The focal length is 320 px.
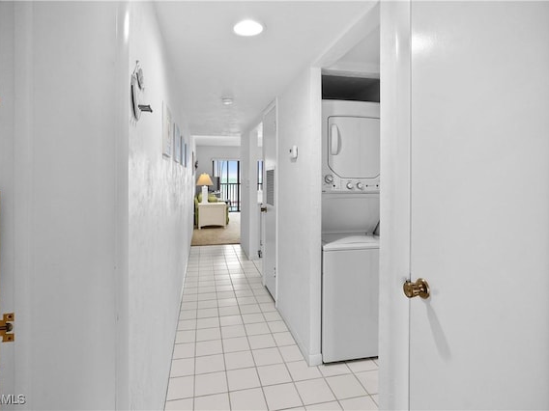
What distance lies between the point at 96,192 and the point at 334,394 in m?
1.85

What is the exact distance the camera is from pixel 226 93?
3070mm

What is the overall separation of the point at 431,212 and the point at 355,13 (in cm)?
109

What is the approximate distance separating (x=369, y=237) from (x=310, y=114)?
42.6 inches

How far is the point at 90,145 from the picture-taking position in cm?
84

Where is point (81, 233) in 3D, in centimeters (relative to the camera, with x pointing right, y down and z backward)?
(-50, 7, -81)

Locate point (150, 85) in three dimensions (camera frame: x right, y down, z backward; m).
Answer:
(-0.54, -0.52, -1.36)

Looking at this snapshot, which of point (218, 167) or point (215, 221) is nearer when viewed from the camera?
point (215, 221)

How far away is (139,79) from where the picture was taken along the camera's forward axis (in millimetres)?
1060

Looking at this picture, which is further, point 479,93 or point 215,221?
point 215,221

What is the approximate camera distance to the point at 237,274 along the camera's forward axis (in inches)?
178

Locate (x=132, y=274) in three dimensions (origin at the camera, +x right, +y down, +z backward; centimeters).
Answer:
(-47, 23, -104)

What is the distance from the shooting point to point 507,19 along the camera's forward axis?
80 centimetres

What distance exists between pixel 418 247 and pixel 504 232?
1.07 feet

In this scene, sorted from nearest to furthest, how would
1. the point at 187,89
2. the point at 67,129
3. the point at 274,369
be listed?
1. the point at 67,129
2. the point at 274,369
3. the point at 187,89

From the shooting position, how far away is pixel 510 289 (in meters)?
0.78

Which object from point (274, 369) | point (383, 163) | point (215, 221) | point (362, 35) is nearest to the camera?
point (383, 163)

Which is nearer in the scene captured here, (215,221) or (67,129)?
(67,129)

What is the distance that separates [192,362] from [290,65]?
226cm

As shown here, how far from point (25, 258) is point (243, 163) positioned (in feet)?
18.0

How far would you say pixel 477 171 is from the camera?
0.87 meters

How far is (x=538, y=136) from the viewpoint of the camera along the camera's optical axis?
0.73 meters

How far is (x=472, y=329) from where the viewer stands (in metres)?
0.88
